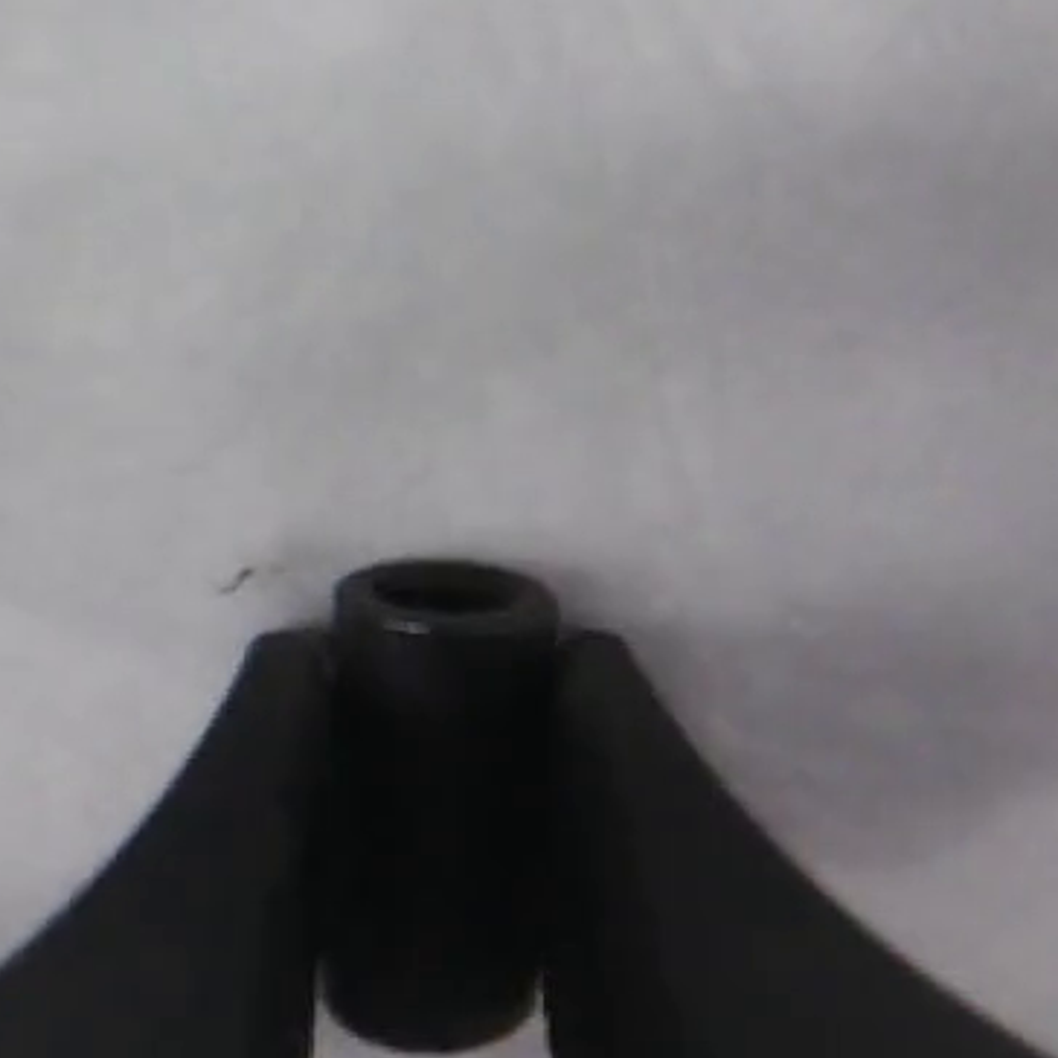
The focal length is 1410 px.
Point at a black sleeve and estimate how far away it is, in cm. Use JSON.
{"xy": [440, 838], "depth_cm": 10.7}
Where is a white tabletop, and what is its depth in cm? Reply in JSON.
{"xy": [422, 123], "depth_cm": 12.1}
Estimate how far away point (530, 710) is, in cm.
10.8
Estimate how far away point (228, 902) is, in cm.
7.6
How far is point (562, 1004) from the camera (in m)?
0.10
